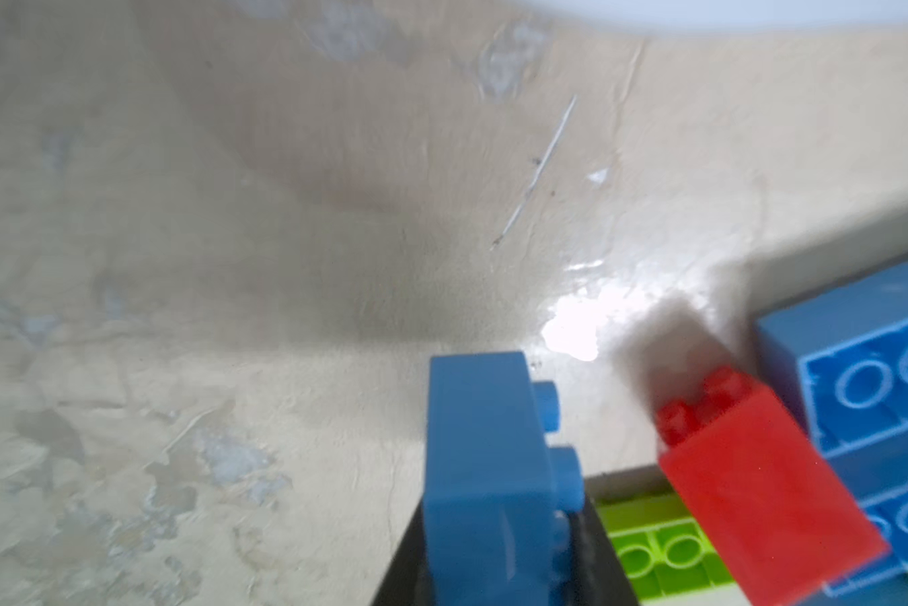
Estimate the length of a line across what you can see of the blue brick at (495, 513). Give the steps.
Physical size ≈ 2.0 cm
Edge pixels: (423, 513), (563, 513)
Apparent size = 563 - 423 = 140 px
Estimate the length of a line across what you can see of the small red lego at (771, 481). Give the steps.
Physical size ≈ 3.1 cm
Edge pixels: (703, 529), (816, 451)
Apparent size = sqrt((816 - 703)^2 + (529 - 451)^2) = 137 px
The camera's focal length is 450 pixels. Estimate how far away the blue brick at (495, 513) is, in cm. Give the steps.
Distance from the camera = focal length * physical size / apparent size = 450 * 2.0 / 140 = 6.4 cm
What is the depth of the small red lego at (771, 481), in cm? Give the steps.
Distance from the camera = focal length * physical size / apparent size = 450 * 3.1 / 137 = 10.2 cm
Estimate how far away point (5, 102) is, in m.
0.102
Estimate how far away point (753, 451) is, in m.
0.107
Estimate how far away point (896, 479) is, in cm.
12.6
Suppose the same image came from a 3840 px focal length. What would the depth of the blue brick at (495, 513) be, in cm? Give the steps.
Distance from the camera = focal length * physical size / apparent size = 3840 * 2.0 / 140 = 54.9 cm
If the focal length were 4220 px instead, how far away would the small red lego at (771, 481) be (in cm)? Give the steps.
Distance from the camera = focal length * physical size / apparent size = 4220 * 3.1 / 137 = 95.5 cm
